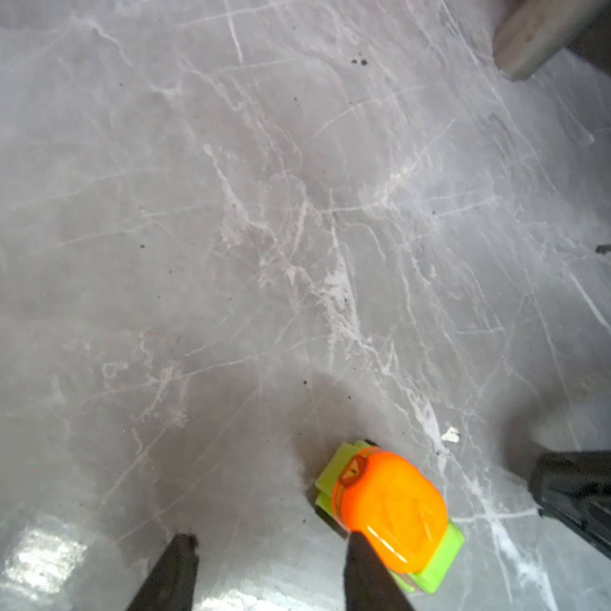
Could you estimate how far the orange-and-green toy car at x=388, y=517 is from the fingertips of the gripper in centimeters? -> 3.5
